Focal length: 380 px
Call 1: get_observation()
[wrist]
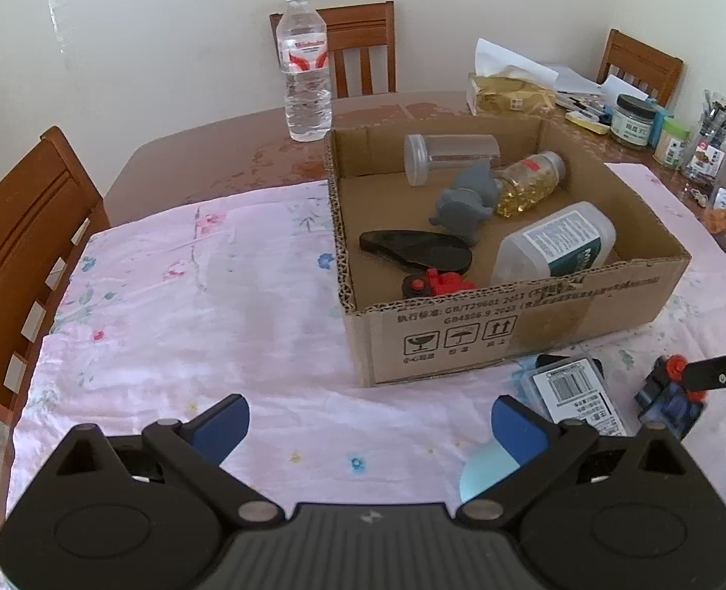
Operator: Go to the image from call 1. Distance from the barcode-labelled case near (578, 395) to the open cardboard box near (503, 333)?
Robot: About 6.3 cm, straight-line.
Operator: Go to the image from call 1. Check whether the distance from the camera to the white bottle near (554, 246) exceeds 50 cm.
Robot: No.
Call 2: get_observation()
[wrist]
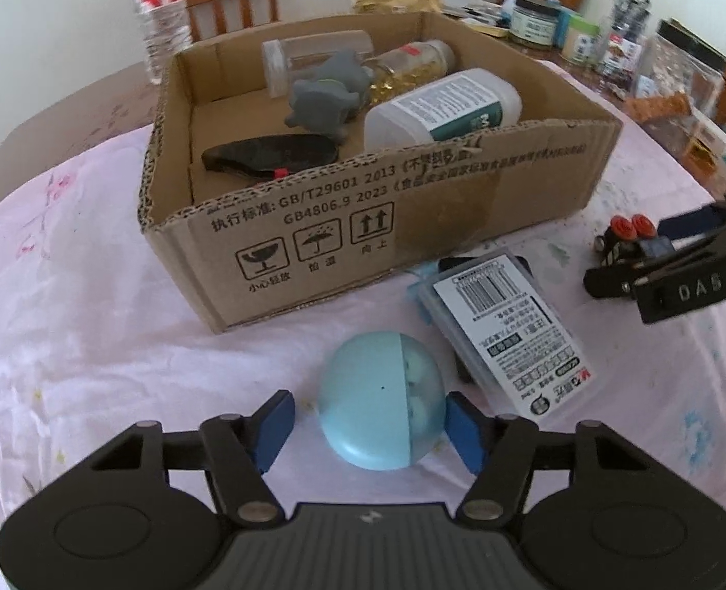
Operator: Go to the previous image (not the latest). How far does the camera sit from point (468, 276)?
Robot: It's about 28.0 cm away.
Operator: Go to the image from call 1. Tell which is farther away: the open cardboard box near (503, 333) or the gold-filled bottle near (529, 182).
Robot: The more distant is the gold-filled bottle.
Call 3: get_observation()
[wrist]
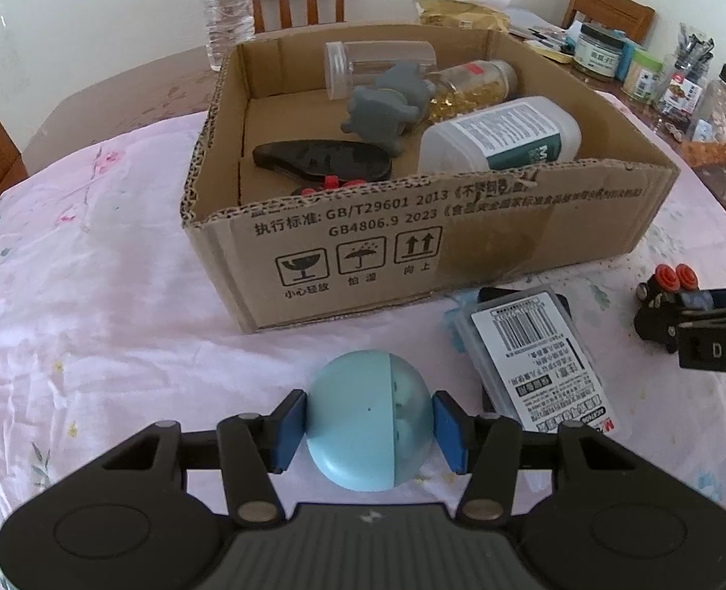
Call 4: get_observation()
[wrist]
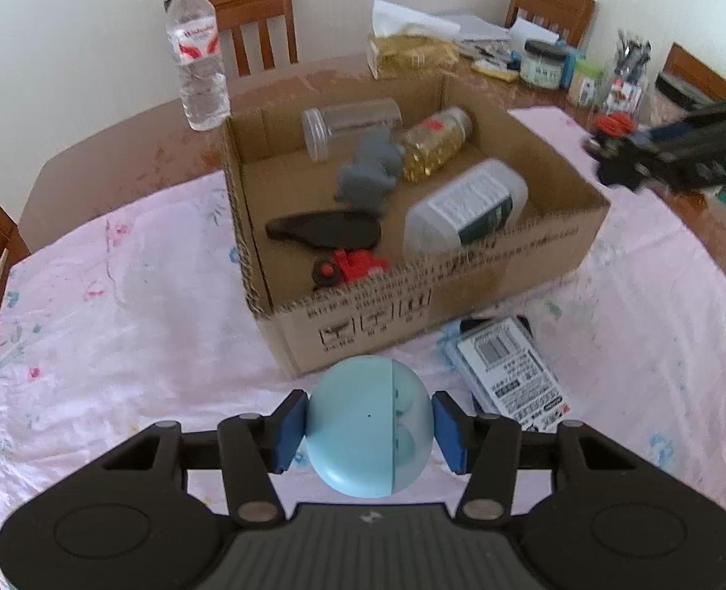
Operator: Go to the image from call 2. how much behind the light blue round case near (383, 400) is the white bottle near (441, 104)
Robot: 2.8 cm farther.
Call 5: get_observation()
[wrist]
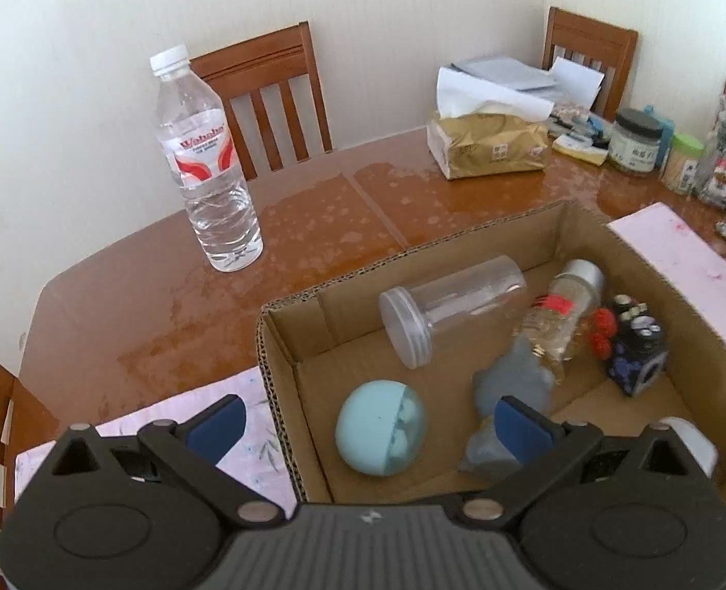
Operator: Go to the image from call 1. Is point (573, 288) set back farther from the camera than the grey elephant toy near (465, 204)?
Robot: No.
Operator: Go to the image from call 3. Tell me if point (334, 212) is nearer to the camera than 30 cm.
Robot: Yes.
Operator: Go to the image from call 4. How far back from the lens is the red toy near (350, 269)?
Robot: Roughly 23.9 cm from the viewpoint.
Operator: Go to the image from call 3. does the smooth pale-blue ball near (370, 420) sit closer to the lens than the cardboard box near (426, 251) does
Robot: Yes.
